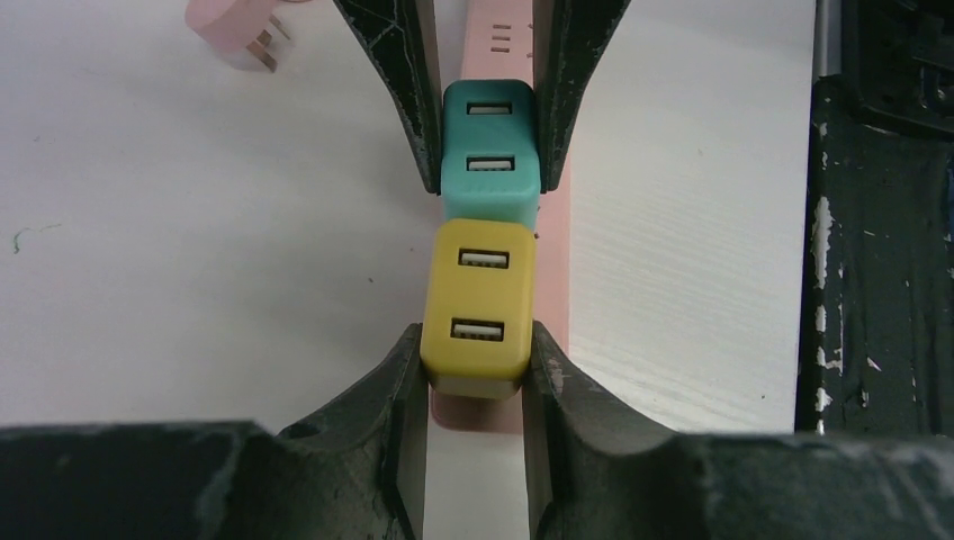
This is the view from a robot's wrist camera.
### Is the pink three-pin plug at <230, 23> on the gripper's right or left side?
Should be left.

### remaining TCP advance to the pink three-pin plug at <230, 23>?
About 12.6 centimetres along the axis.

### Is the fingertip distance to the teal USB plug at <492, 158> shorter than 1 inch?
nope

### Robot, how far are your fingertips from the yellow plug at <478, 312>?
I estimate 3.8 centimetres.

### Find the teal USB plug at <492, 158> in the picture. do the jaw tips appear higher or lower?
In the picture, the jaw tips appear lower than the teal USB plug at <492, 158>.

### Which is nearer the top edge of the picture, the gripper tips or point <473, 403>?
The gripper tips are nearer the top of the picture than point <473, 403>.

